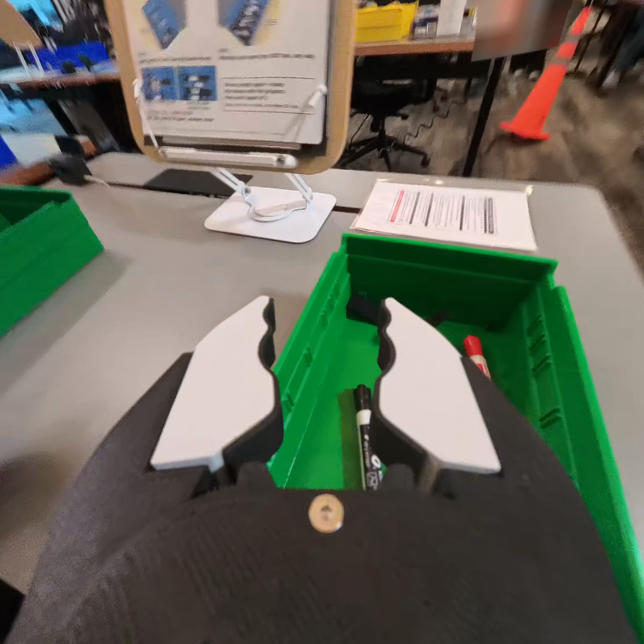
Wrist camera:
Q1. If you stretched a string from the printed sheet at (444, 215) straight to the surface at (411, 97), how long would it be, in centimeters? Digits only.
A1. 179.3

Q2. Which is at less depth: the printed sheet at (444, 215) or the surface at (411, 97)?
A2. printed sheet at (444, 215)

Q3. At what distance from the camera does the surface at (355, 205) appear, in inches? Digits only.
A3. 21.6

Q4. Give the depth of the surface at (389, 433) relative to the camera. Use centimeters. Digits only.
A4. 7.1

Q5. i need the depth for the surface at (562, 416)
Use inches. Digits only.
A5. 7.9

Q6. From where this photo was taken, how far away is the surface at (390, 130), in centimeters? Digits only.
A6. 264.2

